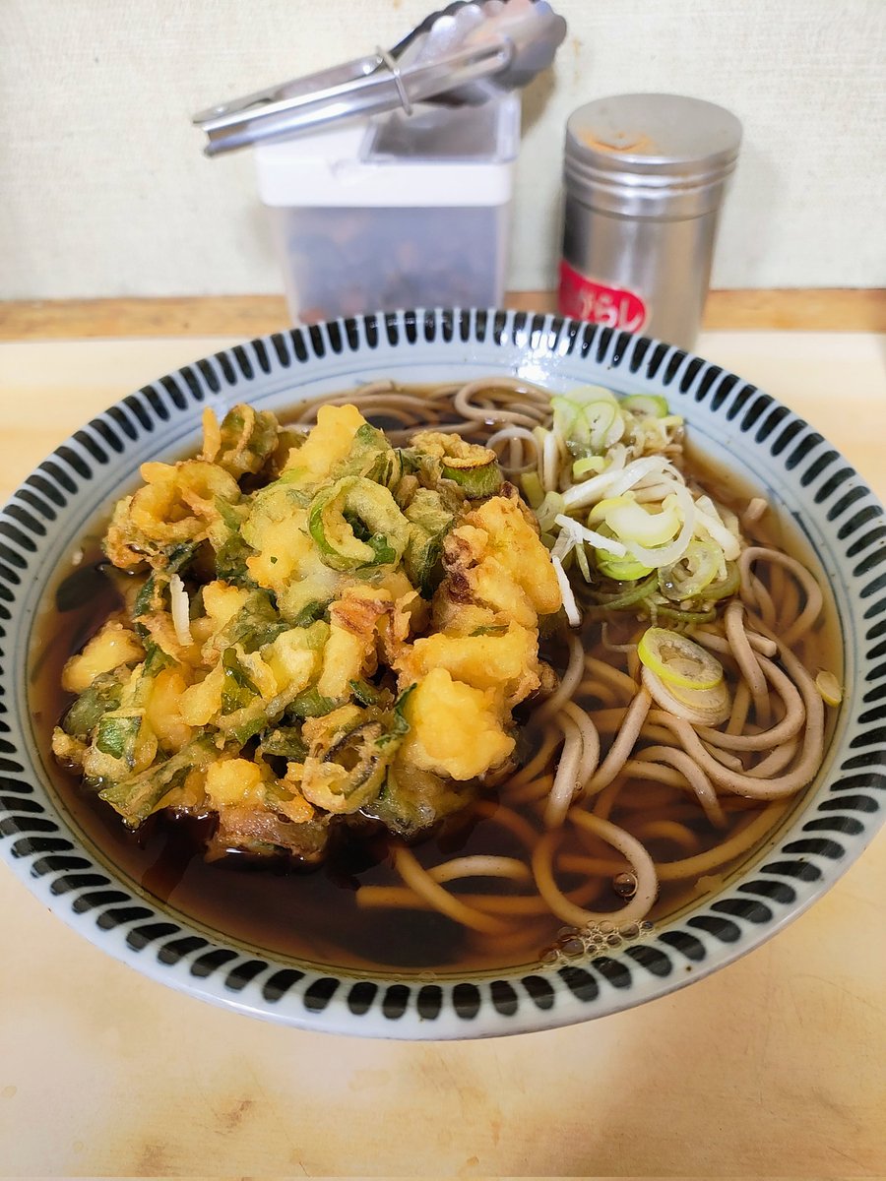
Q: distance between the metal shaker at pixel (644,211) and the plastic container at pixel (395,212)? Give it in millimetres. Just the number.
86
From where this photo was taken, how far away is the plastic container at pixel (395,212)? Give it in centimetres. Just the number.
37
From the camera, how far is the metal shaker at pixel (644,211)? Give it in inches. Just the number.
14
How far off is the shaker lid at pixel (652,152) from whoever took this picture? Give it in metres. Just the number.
0.36
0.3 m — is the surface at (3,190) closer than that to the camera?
No.
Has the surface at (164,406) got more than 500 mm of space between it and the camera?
No.
